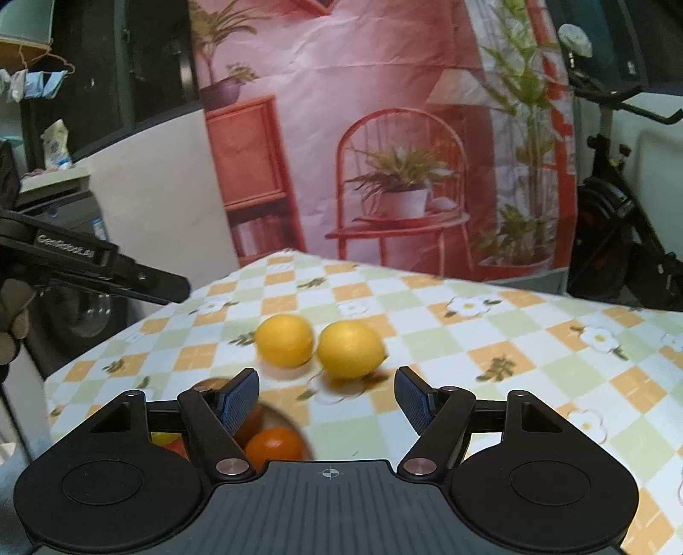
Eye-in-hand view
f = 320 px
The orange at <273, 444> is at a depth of 19.7 centimetres.
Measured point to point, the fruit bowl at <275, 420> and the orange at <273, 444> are 3.7 centimetres apart.
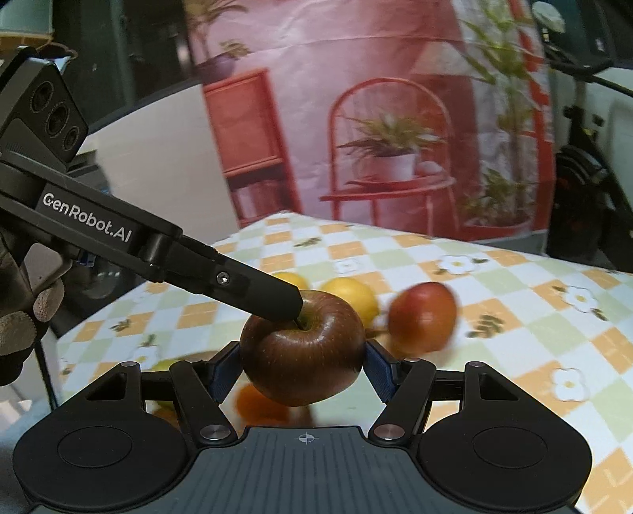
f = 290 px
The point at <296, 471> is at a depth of 4.5 centimetres.
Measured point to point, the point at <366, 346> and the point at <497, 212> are 106.9 centimetres apart.
